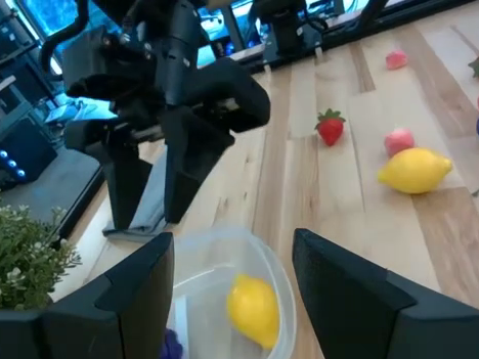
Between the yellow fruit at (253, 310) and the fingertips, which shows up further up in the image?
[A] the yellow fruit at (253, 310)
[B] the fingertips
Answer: B
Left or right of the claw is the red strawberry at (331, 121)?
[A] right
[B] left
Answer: A
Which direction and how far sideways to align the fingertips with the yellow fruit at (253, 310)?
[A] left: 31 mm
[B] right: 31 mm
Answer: B
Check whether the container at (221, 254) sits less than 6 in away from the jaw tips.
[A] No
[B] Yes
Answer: A
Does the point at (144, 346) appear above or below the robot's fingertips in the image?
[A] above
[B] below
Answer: B
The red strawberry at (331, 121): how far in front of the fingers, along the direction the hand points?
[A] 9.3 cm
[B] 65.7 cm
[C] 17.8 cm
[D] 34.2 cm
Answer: D
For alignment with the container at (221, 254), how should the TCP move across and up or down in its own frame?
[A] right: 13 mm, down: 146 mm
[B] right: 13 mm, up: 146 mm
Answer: A
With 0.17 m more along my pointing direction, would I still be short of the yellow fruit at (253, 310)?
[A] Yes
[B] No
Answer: B
